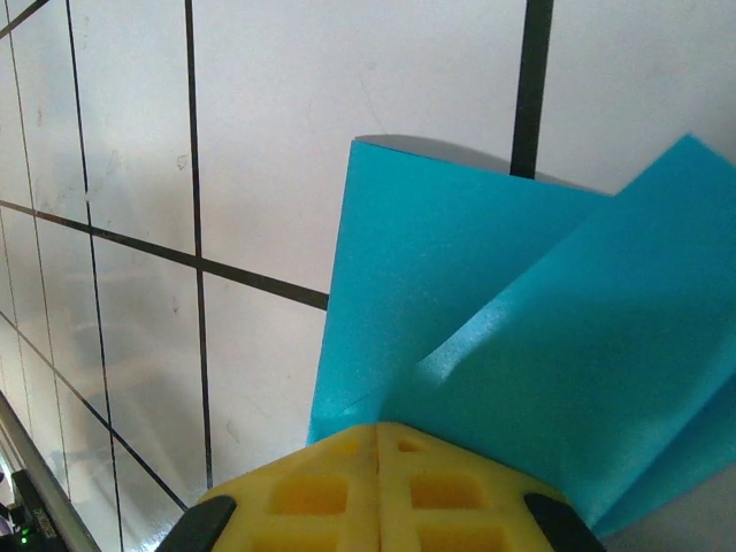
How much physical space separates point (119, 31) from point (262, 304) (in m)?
0.12

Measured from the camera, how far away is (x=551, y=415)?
2.63 inches

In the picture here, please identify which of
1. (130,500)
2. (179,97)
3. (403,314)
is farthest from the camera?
(130,500)

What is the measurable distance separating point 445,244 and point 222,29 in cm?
8.6

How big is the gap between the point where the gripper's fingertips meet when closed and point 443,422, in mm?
20

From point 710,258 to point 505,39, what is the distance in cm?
4.1

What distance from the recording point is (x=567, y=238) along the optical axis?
0.06 meters

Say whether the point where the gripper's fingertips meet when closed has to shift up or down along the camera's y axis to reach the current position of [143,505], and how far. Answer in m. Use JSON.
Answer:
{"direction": "down", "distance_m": 0.070}

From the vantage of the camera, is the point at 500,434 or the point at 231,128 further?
the point at 231,128

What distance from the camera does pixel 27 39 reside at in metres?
0.23

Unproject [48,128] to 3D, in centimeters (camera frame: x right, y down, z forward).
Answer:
(-15.9, -7.6, 22.5)

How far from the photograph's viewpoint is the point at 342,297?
96 millimetres

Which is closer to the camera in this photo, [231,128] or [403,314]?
[403,314]

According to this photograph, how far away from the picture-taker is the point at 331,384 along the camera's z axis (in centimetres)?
10.2

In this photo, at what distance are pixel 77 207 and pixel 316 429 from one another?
176 mm

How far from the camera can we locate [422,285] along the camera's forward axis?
0.263 ft

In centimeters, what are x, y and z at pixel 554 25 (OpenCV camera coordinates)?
(2.6, -3.5, 6.2)

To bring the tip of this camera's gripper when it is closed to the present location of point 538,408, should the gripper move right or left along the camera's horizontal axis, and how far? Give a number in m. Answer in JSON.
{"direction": "right", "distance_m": 0.024}

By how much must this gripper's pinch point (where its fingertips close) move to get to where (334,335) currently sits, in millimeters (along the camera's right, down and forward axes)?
(-9, -22, 7)

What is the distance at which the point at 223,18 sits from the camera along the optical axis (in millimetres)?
113

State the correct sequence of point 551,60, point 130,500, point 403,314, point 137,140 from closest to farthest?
point 551,60
point 403,314
point 137,140
point 130,500

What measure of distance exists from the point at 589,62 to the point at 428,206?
0.03 meters

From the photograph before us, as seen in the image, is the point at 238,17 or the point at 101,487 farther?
the point at 101,487

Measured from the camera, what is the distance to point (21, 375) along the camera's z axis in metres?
0.37

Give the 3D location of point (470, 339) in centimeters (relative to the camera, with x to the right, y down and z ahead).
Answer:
(1.7, 1.0, 7.5)

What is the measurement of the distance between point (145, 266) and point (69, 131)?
0.09 metres

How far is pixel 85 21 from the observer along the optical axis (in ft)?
0.57
